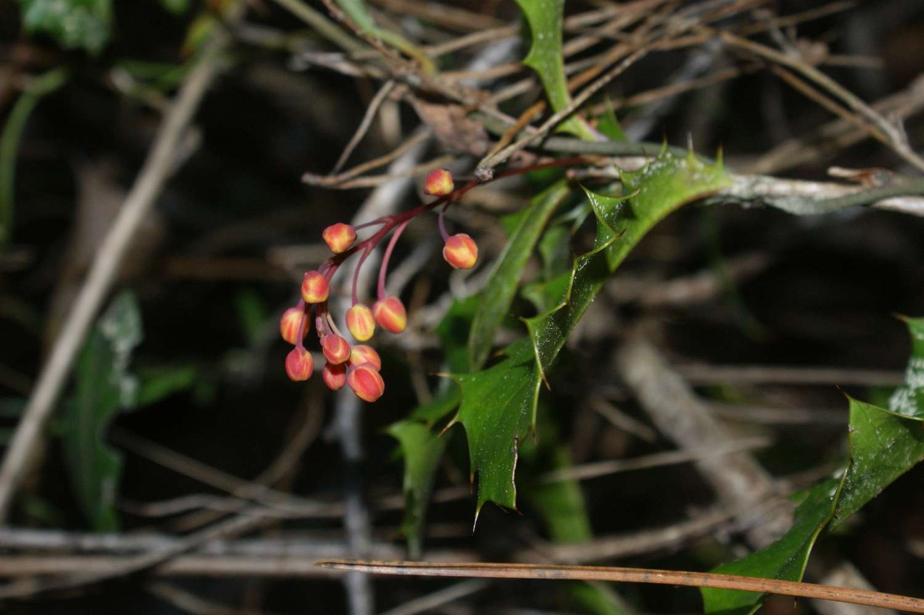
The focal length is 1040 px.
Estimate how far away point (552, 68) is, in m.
0.20
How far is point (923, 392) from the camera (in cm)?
18.0
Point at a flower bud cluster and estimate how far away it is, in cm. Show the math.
Location: (360, 315)
Edge pixels: (301, 380), (451, 175)
Apparent size = √((451 − 301)² + (380 − 175)²) = 254 px
Actual size ≈ 4.4 cm
Depth = focal length × actual size ÷ apparent size = 1040 × 4.4 ÷ 254 = 18.0 cm
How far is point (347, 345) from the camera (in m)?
0.18
